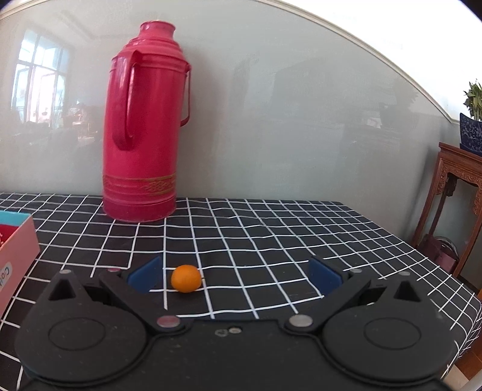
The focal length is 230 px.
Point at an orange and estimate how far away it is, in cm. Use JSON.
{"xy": [186, 276], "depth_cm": 22.1}
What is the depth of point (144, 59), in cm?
26.6
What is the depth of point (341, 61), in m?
0.504
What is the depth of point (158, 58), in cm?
27.6
